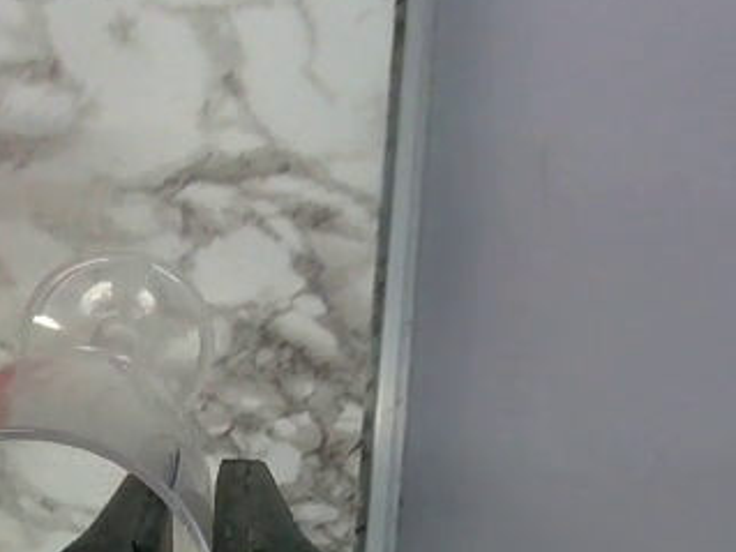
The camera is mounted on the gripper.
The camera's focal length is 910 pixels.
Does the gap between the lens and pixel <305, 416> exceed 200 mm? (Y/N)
Y
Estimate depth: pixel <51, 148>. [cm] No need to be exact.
Around 42 cm
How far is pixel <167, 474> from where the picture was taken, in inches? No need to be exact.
Around 5 in
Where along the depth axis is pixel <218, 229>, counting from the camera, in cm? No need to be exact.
Around 45 cm
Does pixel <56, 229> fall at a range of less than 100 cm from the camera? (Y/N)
Y
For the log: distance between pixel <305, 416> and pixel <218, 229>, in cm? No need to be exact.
Around 10 cm
